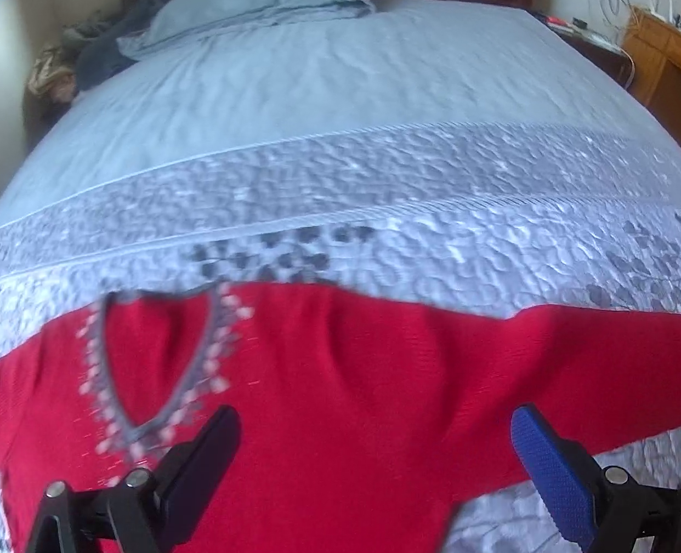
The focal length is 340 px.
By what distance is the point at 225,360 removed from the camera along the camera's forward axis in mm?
257

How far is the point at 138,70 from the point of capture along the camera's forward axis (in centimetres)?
76.2

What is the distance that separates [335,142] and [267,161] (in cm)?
8.9

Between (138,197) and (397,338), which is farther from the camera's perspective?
(138,197)

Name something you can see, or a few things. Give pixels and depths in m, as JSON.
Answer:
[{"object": "neckline", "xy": [157, 359], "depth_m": 0.263}, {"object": "sweater", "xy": [333, 430], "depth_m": 0.211}, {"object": "quilted bedspread", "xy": [431, 200], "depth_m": 0.331}]

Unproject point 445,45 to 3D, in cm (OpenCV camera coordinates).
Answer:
(21.9, -53.8, 60.9)

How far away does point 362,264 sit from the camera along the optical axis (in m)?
0.300

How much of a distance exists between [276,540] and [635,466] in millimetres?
268

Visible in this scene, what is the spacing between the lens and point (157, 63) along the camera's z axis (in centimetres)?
76.0

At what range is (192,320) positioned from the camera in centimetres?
28.5

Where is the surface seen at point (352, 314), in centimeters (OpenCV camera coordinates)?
(1.0, 3.0, 26.5)

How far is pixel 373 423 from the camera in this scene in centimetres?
21.0

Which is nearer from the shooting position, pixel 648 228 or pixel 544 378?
pixel 544 378

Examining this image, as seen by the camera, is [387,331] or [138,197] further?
[138,197]

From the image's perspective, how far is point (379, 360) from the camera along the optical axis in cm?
23.7

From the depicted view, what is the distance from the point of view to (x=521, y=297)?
0.251 metres

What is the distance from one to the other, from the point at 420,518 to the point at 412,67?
672 millimetres

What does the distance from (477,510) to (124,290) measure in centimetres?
39.0
